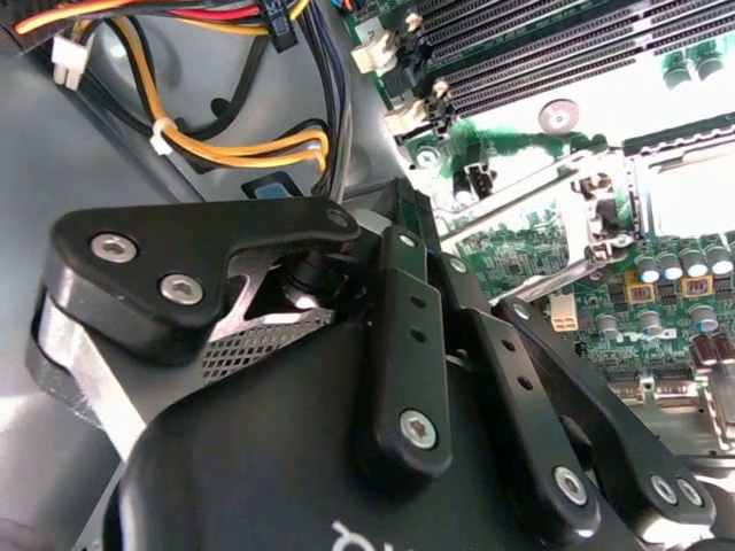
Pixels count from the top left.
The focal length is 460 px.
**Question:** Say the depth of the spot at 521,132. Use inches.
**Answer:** 5.8 inches

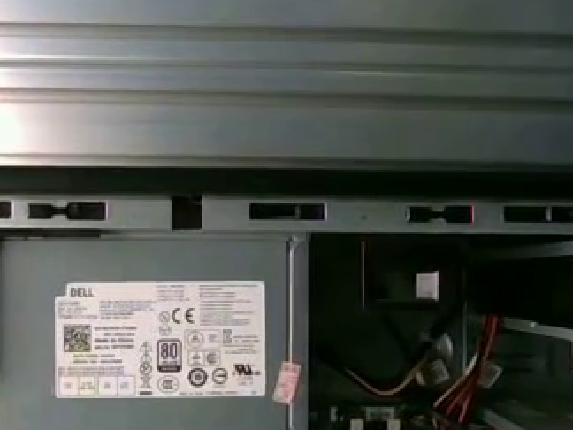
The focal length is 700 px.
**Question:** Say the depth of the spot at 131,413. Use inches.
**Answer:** 10.0 inches

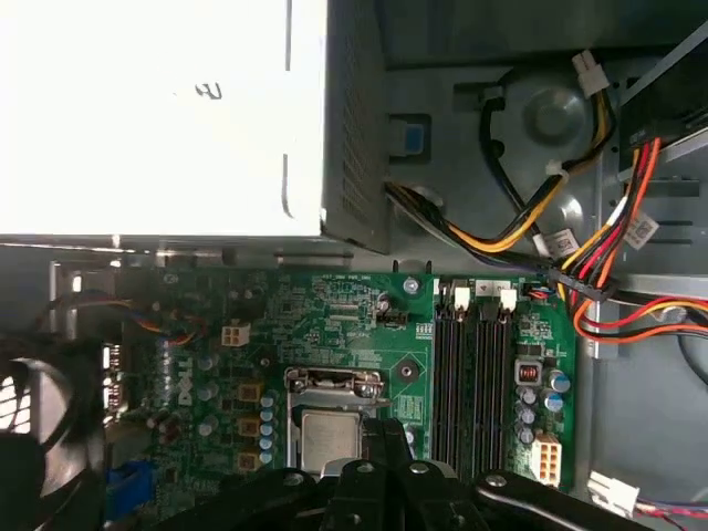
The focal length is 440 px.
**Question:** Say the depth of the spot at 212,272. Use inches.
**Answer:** 9.6 inches

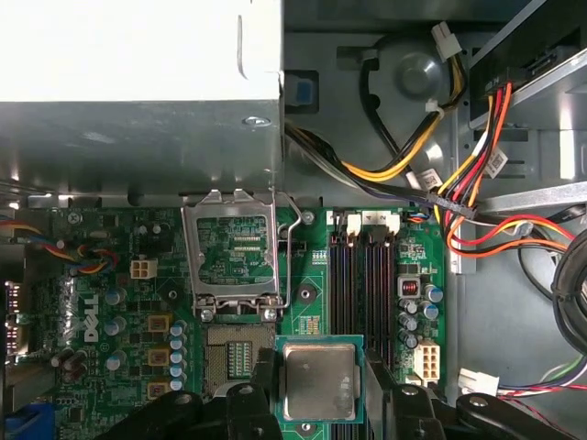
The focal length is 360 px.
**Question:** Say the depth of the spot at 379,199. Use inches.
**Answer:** 8.7 inches

